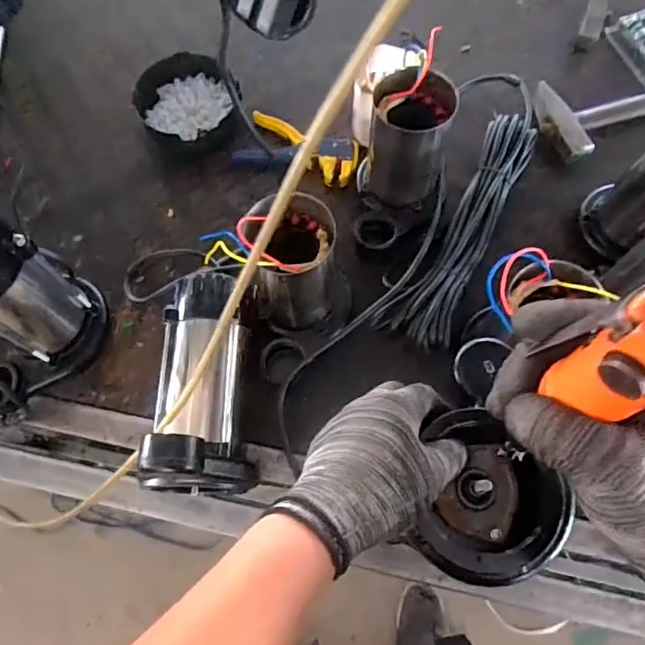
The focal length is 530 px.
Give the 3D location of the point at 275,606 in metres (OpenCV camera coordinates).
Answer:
(-0.025, 0.148, 0.275)

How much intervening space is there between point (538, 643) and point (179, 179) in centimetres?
133.8

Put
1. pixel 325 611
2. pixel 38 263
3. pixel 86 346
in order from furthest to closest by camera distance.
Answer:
pixel 325 611 → pixel 86 346 → pixel 38 263

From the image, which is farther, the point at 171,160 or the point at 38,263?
the point at 171,160

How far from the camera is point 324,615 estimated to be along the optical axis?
1.25m

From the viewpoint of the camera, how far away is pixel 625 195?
0.61m

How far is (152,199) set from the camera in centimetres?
74.1

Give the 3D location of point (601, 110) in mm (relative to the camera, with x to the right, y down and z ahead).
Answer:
(389, -295, 739)

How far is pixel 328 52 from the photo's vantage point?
0.81 meters

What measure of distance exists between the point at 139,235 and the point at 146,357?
0.18m

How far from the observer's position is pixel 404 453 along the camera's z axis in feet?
1.08

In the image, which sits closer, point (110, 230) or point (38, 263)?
point (38, 263)

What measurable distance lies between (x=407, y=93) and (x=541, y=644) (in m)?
1.33

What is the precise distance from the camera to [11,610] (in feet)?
4.32

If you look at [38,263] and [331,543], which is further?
[38,263]

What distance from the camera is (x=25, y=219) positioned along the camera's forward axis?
698 millimetres

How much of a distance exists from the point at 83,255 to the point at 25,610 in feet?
3.63

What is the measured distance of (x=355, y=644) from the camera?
1.22 meters

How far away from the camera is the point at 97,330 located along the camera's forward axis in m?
0.60

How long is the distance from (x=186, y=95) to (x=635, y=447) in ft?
2.43

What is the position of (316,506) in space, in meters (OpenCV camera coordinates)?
(-0.003, 0.105, 0.303)

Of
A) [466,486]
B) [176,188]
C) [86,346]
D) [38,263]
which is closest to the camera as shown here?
[466,486]

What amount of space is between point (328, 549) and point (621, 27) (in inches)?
35.37
